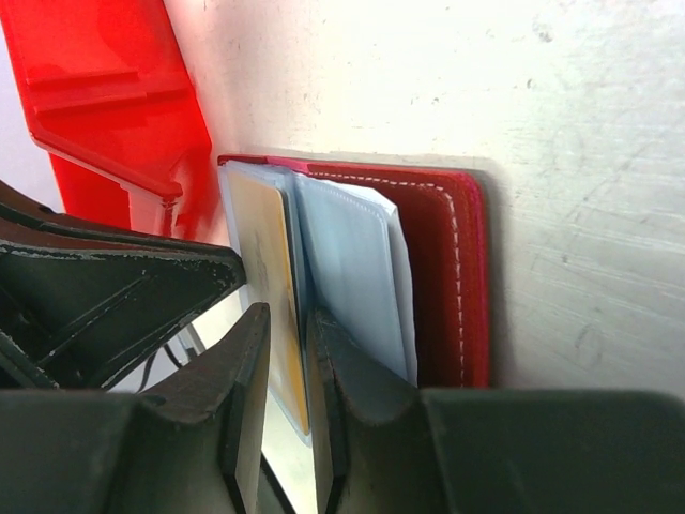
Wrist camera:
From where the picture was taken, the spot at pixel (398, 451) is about 4.4 centimeters away.
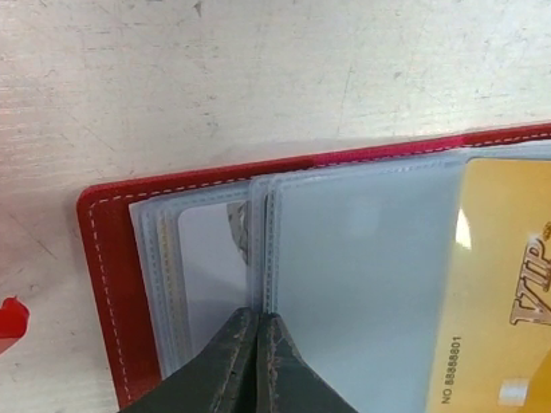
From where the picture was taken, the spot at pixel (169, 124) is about 13.6 centimeters away.
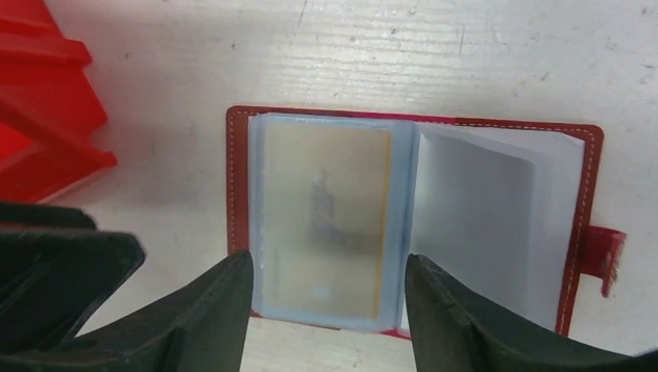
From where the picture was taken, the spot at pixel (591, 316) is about 19.4 centimeters away.
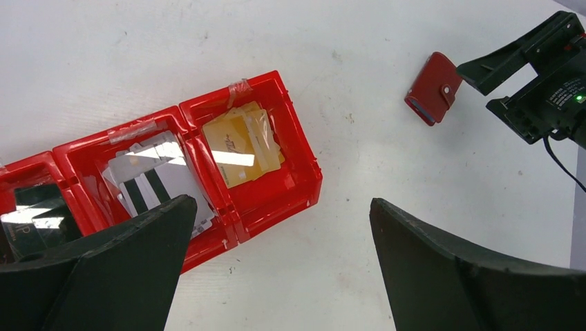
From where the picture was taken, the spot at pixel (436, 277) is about 8.1 centimeters away.
